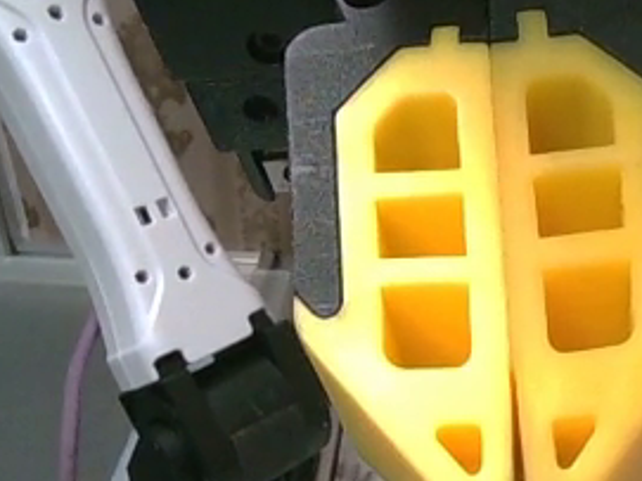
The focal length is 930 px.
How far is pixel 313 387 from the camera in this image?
437 mm

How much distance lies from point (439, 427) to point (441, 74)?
0.045 metres

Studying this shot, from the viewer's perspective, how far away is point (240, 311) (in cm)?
43.3

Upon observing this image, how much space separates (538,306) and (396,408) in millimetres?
20

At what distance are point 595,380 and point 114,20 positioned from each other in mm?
638

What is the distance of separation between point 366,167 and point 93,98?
0.328 m

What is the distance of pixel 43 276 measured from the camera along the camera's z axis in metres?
0.761

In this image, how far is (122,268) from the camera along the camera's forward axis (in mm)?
415

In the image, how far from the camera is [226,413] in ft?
1.360

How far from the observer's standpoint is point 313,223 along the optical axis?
0.116 m

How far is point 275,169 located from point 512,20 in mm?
66

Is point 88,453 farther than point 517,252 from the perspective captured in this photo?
Yes

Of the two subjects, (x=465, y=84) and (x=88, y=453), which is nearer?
(x=465, y=84)

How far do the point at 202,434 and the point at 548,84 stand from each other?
0.319 m

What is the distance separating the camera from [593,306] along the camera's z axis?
11.0 centimetres

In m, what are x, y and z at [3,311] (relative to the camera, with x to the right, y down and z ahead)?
(-0.227, 0.054, 0.726)

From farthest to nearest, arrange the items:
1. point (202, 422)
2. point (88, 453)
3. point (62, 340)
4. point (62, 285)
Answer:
point (62, 285) → point (62, 340) → point (88, 453) → point (202, 422)

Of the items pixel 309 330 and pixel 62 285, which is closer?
pixel 309 330

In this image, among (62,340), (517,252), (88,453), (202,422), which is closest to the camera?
(517,252)

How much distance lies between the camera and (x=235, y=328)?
16.91 inches

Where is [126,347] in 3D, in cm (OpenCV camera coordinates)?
(-8.1, 4.7, 41.6)

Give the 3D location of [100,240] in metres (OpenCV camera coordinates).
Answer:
(-0.091, 0.001, 0.417)

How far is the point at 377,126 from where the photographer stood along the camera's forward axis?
119mm
